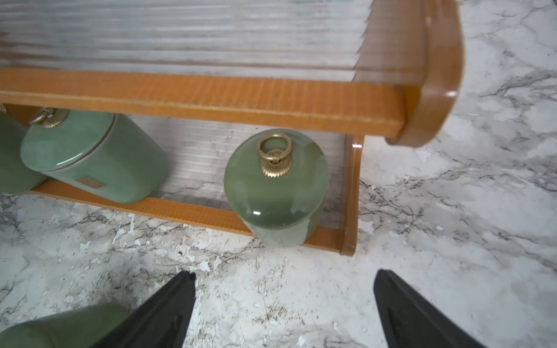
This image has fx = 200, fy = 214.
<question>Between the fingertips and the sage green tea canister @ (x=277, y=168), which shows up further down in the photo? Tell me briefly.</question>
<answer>In the photo, the fingertips appear further down.</answer>
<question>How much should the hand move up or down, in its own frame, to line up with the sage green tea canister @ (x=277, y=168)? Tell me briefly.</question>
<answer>Moving 33 millimetres up aligns it.</answer>
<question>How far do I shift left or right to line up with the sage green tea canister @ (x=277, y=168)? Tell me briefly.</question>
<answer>Close to 7 millimetres to the left.</answer>
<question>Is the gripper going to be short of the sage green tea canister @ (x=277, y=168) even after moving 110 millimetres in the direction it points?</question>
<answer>nope</answer>
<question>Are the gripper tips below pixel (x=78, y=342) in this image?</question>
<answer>Nope.</answer>
